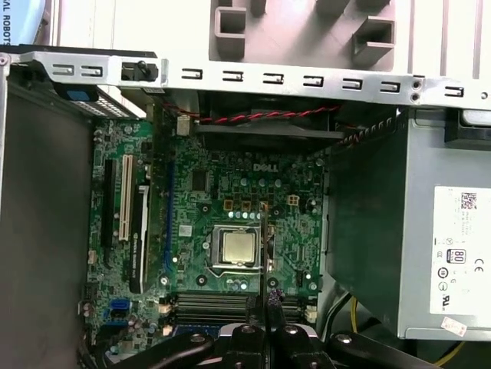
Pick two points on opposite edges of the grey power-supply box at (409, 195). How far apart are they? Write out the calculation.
Actual size ~ 13.8 cm
Endpoints: (409, 111), (409, 338)
Size in pixels = 338 - 111 = 227 px
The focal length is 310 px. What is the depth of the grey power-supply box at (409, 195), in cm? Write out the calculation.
Distance = focal length * actual size / size in pixels = 310 * 13.8 / 227 = 18.8 cm
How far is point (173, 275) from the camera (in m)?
0.319
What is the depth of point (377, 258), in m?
0.216
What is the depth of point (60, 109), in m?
0.261
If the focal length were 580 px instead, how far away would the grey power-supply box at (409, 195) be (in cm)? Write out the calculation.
Distance = focal length * actual size / size in pixels = 580 * 13.8 / 227 = 35.3 cm
